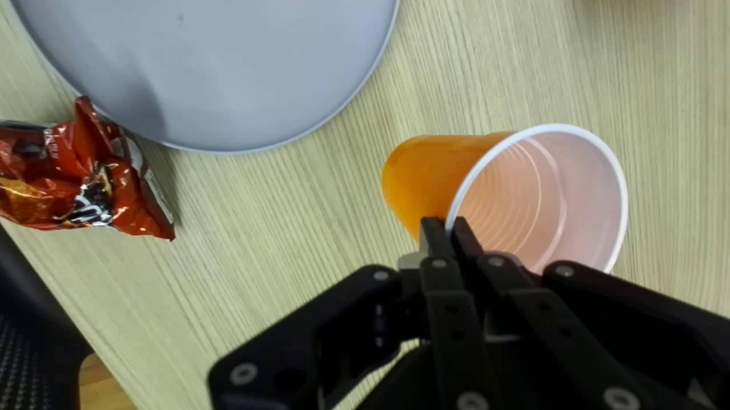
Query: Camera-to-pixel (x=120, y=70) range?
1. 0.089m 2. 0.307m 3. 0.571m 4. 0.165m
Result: 2
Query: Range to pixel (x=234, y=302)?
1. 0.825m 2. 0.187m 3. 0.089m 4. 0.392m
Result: 4
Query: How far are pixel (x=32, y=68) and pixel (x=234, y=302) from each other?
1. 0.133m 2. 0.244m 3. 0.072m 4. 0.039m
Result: 2
